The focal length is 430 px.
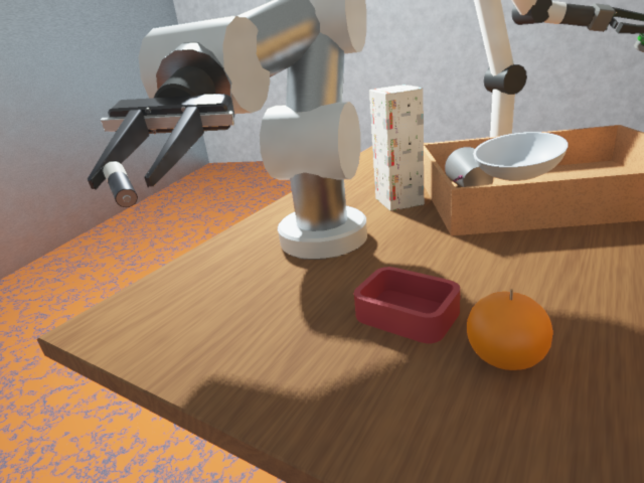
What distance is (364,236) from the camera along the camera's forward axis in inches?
26.37

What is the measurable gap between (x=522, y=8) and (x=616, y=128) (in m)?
0.359

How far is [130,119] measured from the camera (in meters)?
0.381

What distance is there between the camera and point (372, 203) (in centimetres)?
83.0

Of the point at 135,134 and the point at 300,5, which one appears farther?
the point at 300,5

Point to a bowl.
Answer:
(520,154)

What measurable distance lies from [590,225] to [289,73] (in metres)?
0.499

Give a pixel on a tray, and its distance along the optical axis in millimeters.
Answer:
(409, 296), 524 millimeters

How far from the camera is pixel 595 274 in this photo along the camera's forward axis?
0.528 m

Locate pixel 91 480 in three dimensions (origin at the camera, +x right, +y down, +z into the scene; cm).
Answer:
(-66.3, 68.6, 123.8)

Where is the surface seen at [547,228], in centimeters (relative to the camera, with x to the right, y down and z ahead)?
(34.2, -1.9, 65.3)

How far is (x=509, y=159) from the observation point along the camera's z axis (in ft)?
2.505

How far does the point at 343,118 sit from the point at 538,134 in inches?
14.90

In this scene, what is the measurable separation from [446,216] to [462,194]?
0.062 m

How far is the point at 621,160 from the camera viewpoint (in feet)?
2.837

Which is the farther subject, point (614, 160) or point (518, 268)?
point (614, 160)

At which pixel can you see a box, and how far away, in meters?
[397, 145], 0.738 meters

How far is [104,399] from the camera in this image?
1531 mm

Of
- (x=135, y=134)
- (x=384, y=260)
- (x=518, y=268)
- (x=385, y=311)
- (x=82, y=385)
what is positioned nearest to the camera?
(x=135, y=134)

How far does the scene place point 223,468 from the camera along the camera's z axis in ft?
4.024

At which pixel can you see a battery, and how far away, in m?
[120,184], 0.294 m
